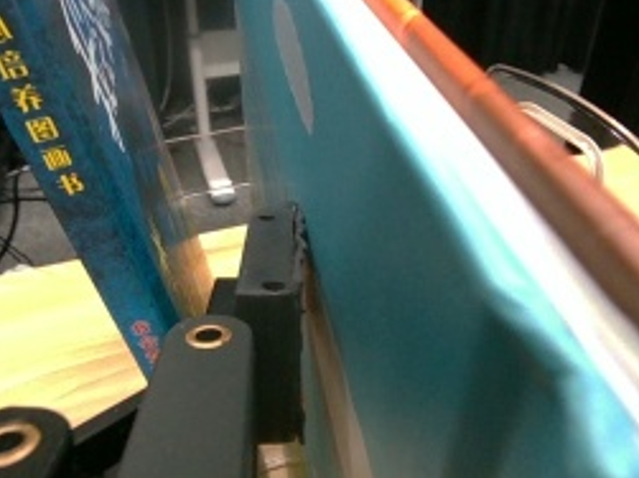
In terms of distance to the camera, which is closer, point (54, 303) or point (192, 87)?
point (54, 303)

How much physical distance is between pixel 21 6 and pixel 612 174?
566 mm

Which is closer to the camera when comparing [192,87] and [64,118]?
[64,118]

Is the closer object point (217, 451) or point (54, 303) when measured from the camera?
point (217, 451)

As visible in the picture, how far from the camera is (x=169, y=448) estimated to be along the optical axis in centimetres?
5.8

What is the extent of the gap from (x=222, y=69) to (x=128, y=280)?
1769 mm

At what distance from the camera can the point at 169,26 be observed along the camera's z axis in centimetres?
173.5

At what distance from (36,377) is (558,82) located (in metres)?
2.475

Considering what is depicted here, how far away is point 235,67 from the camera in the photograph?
1757 millimetres

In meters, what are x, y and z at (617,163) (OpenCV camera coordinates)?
(0.291, -0.074, 0.552)

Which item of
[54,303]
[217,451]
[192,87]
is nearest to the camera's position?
[217,451]

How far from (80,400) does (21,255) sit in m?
1.290

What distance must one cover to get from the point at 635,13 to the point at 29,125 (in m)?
1.535

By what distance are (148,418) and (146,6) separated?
1492mm

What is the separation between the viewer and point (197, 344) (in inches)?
2.96

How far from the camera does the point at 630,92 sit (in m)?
1.413

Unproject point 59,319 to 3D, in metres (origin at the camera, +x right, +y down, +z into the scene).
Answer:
(-0.178, 0.055, 0.370)

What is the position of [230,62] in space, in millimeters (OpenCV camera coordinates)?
(-288, -570, 1748)

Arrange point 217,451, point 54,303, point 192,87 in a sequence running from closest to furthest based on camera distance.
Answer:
1. point 217,451
2. point 54,303
3. point 192,87

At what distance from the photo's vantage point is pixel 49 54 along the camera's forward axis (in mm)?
73

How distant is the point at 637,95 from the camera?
4.584ft

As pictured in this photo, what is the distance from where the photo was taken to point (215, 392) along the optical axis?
67 mm

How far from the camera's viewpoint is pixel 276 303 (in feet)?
0.297
